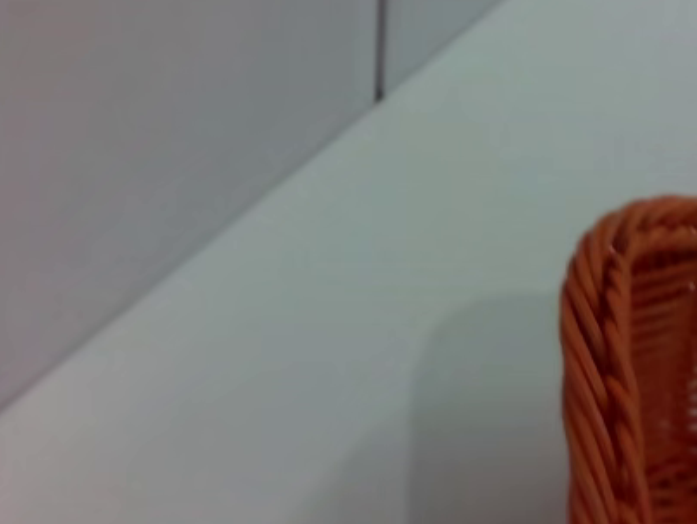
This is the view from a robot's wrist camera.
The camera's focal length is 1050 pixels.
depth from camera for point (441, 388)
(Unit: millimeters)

390 mm from the camera.

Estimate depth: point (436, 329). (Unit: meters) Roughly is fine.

The camera is 0.40 m from point (436, 329).

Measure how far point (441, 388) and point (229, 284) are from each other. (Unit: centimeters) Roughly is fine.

roughly 9 cm

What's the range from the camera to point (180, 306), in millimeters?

It's roughly 401 mm from the lens.

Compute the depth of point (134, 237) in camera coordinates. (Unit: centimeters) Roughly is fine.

Roughly 37 cm.

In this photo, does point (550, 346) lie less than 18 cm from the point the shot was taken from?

no

